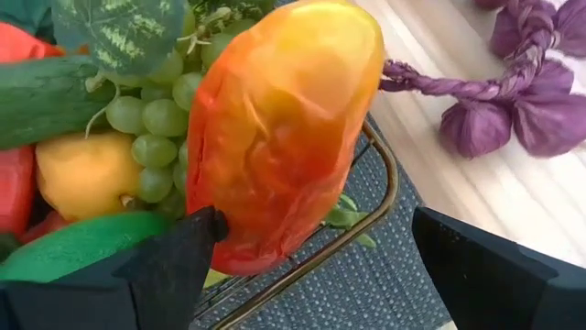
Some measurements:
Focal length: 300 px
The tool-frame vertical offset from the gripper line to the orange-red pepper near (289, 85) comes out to 5 centimeters up.
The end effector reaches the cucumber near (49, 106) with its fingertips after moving 12 centimeters left, 3 centimeters up and 4 centimeters forward.
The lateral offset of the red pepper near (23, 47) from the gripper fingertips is 14 centimeters left.
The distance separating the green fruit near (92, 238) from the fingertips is 9 centimeters.
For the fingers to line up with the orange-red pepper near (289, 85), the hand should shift 1 centimeter left.
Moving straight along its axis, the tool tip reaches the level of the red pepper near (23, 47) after 6 centimeters.
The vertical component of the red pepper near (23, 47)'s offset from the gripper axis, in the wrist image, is 6 centimeters up.
